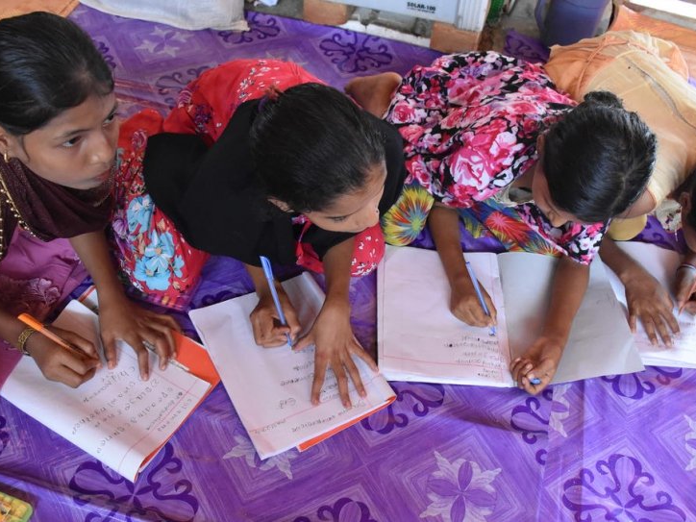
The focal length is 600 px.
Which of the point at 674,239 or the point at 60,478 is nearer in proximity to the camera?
the point at 60,478

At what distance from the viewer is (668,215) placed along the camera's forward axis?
1.34m

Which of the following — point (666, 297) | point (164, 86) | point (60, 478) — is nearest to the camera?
point (60, 478)

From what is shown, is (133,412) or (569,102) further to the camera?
(569,102)

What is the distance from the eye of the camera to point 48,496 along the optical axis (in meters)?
0.95

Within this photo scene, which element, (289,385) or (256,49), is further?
(256,49)

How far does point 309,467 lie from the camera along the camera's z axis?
3.31ft

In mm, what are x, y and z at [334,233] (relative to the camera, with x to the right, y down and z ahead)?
(-24, -49, 1073)

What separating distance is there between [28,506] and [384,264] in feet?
2.45

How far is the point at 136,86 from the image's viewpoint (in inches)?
63.1

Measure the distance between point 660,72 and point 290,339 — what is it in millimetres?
1038

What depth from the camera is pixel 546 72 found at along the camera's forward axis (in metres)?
1.47

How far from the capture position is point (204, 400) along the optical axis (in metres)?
1.07

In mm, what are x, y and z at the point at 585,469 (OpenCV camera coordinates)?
(416, 364, 1042)

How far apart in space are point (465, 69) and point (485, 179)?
426mm

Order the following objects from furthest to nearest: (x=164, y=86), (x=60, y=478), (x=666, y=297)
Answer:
(x=164, y=86), (x=666, y=297), (x=60, y=478)

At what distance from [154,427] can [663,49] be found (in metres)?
1.55

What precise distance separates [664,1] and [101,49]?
1.86m

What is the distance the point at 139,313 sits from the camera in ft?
3.64

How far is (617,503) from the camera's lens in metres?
1.01

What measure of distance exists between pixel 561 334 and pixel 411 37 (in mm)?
1098

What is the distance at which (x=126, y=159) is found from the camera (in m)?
1.22

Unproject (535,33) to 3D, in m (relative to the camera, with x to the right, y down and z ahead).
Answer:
(0.61, -0.74, 1.93)
